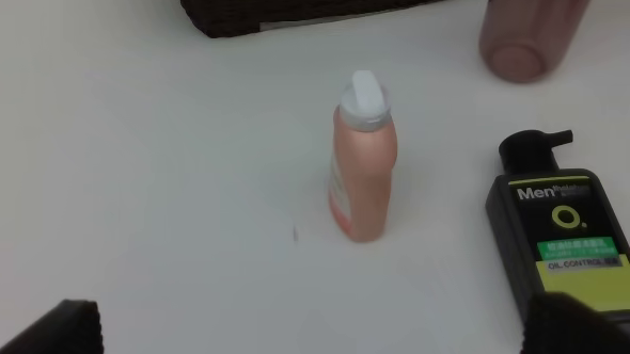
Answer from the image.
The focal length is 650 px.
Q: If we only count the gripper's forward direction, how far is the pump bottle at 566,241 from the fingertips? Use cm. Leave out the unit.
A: 21.9
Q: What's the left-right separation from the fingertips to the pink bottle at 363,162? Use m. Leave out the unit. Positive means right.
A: 0.036
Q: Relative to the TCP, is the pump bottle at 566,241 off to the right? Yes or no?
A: Yes.
